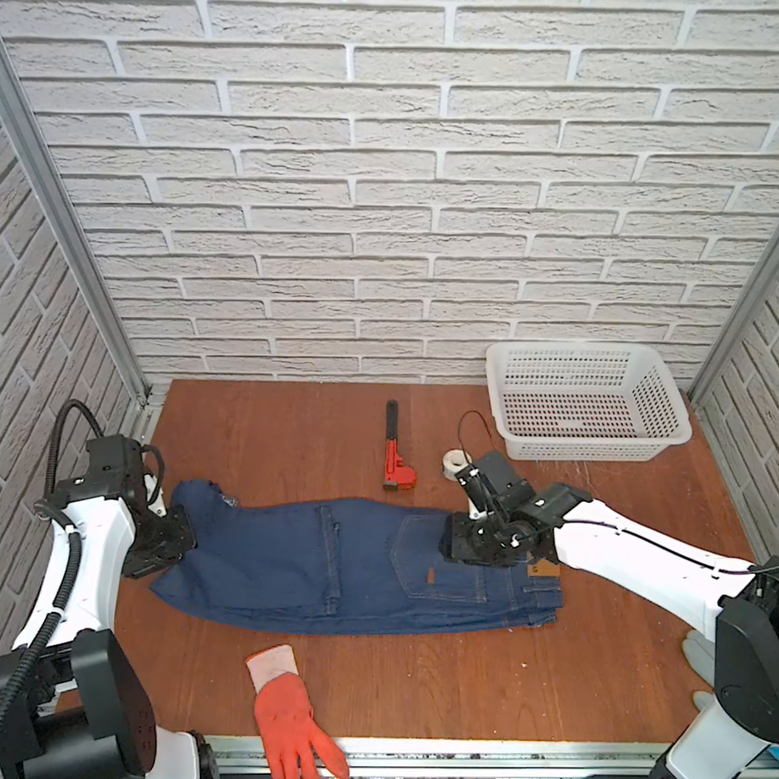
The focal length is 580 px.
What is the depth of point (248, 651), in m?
0.880
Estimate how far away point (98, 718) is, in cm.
42.4
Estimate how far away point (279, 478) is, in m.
1.098
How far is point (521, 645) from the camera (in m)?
0.902
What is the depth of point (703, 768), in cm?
61.7
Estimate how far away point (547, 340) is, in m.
1.191
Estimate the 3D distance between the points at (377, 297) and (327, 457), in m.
0.320
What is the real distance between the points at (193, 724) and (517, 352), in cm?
88.7
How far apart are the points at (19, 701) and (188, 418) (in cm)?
83.5
